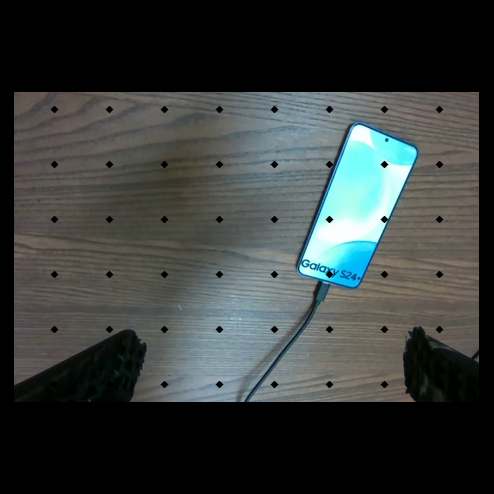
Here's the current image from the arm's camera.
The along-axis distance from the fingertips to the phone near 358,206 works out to 20.5 centimetres.
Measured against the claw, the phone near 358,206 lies right.
